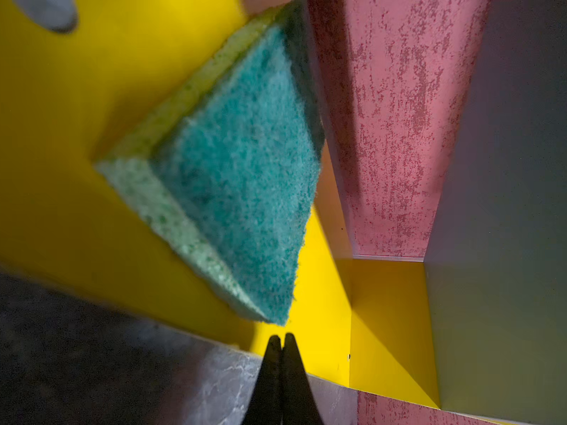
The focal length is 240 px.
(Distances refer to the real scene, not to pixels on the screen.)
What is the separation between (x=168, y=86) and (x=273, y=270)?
0.059m

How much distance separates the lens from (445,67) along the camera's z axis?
29.6 centimetres

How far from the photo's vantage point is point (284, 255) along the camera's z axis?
0.288ft

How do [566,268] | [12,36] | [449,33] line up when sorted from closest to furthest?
1. [12,36]
2. [566,268]
3. [449,33]

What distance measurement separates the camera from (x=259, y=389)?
0.068m

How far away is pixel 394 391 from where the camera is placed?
34.8cm

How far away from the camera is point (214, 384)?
0.096 meters

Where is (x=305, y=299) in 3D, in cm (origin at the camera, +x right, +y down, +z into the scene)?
(1.6, 5.9, 17.3)

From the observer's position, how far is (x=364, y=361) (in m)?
0.380

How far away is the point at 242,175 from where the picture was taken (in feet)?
0.214

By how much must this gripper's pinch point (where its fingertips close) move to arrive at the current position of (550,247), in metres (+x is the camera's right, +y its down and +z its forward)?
(0.140, -0.034, 0.031)

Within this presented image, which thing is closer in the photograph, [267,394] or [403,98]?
[267,394]

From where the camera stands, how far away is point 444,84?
1.026ft

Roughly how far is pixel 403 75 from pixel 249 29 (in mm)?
302

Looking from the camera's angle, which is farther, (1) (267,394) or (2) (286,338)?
(2) (286,338)

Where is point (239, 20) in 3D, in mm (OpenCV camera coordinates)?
(-17, -70, 92)

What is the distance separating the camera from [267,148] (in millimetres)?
78

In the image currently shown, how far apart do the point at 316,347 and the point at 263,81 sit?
0.192m

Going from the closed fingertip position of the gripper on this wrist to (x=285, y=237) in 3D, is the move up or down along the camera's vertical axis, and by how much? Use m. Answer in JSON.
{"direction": "up", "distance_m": 0.041}

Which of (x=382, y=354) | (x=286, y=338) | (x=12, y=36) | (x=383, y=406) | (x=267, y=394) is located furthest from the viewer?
(x=383, y=406)

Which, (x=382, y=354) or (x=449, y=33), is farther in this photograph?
(x=382, y=354)

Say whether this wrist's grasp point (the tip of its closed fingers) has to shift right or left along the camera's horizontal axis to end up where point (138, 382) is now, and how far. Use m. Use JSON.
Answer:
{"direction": "left", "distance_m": 0.039}

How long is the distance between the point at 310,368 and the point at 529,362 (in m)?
0.134

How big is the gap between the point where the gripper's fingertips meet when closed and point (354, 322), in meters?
0.362

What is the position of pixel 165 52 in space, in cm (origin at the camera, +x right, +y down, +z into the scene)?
(-3.0, -3.8, 6.1)

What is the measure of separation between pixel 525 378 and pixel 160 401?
20.2 cm
